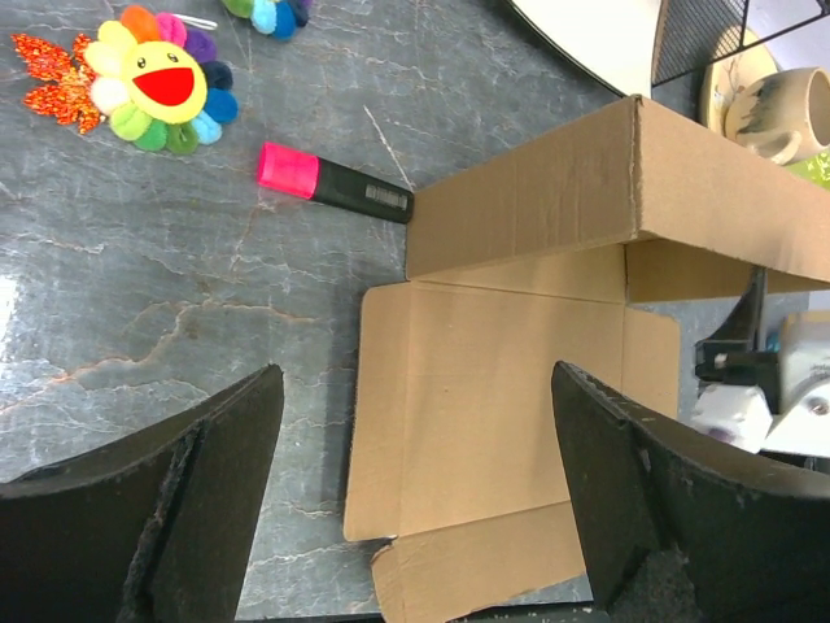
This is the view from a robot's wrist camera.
If the wrist camera were remounted upside down, on which side of the flower toy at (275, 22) would the gripper show up in its photos, right or left?

Left.

If grasping right here misses the flower toy, was the gripper too far to the left or right in the camera view?

Right.

